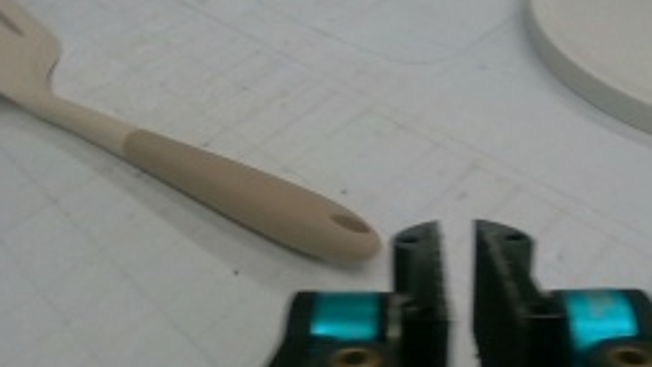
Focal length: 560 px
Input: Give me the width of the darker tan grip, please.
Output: 0.019 meters.
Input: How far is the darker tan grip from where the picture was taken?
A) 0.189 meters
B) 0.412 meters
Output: A)
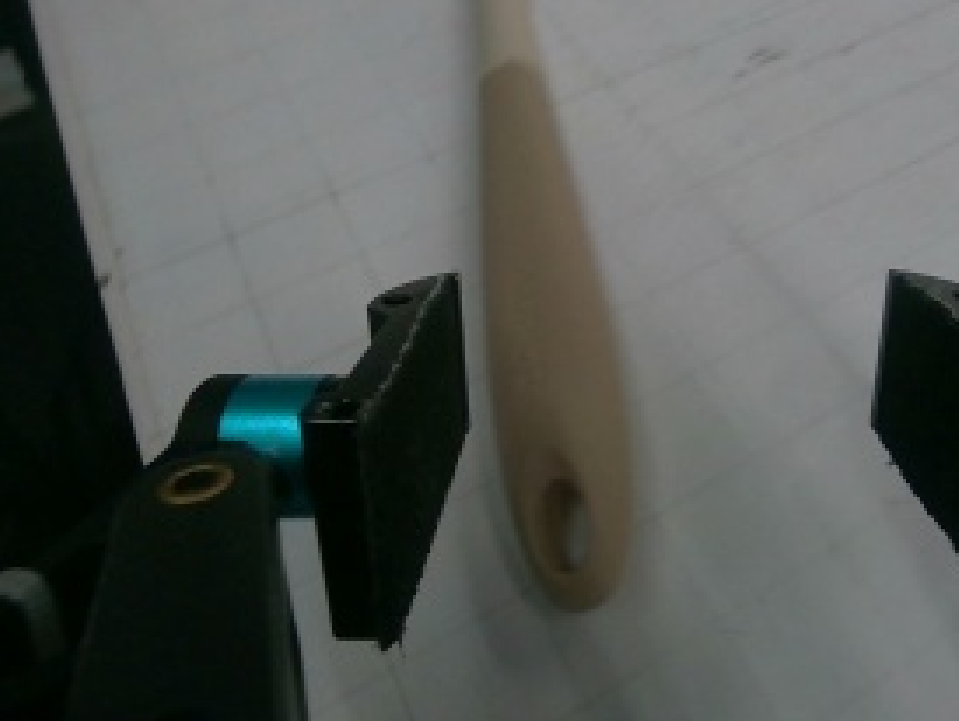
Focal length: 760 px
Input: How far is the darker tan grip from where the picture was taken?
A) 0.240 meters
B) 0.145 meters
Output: B)
